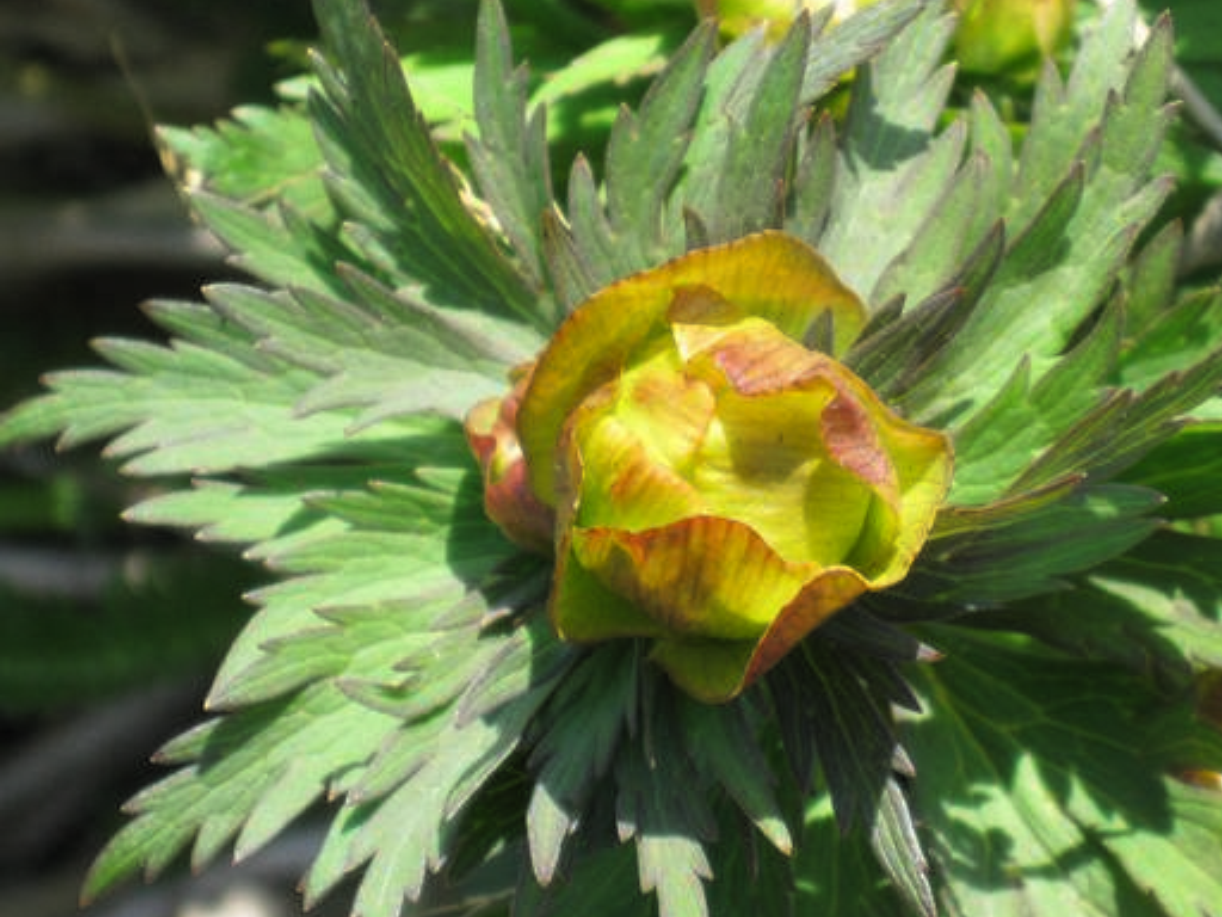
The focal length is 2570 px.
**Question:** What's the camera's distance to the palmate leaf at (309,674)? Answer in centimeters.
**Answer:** 18.8 centimeters

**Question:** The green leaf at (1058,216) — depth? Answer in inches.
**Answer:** 7.4 inches

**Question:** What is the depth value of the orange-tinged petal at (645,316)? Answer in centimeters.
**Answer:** 17.3 centimeters

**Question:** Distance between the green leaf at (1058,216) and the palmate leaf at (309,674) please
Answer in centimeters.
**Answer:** 6.5 centimeters

